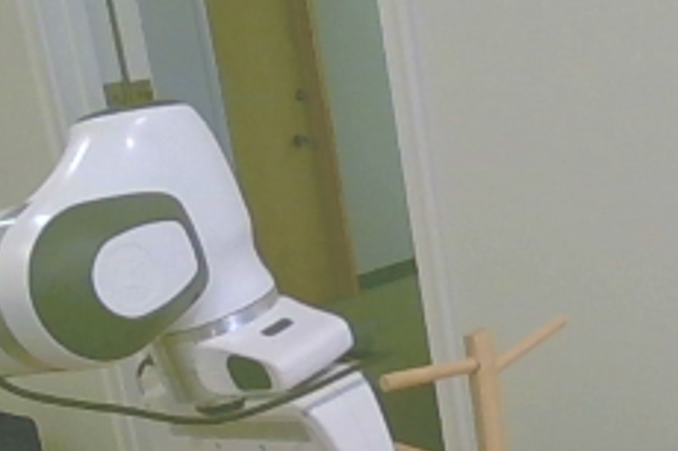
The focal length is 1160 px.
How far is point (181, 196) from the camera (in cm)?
66.4
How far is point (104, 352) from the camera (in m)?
0.615
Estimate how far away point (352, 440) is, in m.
0.688
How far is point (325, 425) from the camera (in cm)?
67.8
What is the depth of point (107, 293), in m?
0.604
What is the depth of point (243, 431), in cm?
74.3
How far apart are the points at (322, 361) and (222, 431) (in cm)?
11.4
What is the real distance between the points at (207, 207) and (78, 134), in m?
0.081
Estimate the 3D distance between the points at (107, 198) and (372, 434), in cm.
20.3
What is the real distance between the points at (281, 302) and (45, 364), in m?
0.152
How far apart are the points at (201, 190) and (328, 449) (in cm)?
16.8
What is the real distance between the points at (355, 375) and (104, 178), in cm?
18.1
